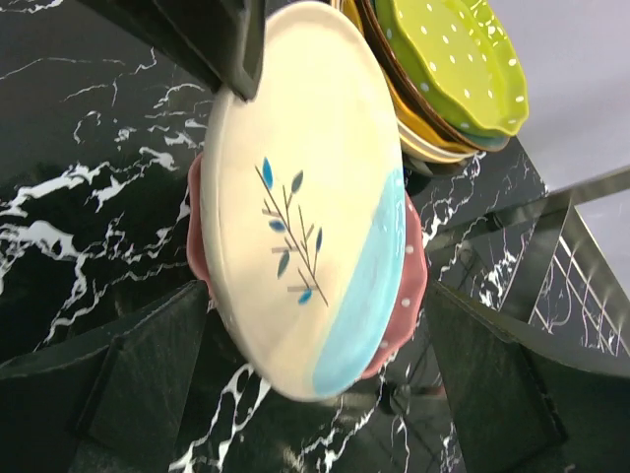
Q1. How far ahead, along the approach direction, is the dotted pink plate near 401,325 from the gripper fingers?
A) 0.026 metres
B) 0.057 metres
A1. B) 0.057 metres

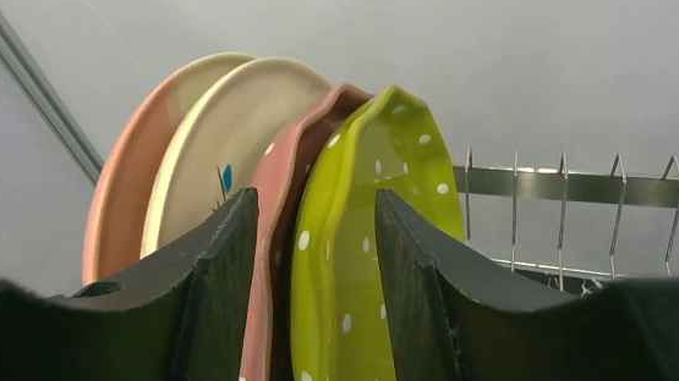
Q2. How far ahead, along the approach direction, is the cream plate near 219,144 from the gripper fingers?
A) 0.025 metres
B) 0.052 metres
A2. B) 0.052 metres

